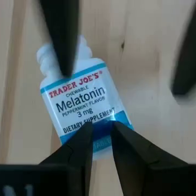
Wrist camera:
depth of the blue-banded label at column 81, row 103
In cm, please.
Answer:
The camera is 11.1 centimeters from the blue-banded label at column 81, row 103.
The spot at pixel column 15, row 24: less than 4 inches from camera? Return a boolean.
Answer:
false
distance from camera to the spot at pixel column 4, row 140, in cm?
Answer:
That's 14.2 centimeters.
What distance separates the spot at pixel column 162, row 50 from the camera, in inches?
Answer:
Somewhere near 6.3 inches.
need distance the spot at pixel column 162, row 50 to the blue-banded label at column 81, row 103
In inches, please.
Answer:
Around 3.7 inches.
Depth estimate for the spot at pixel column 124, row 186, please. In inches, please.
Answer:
About 3.2 inches from the camera.
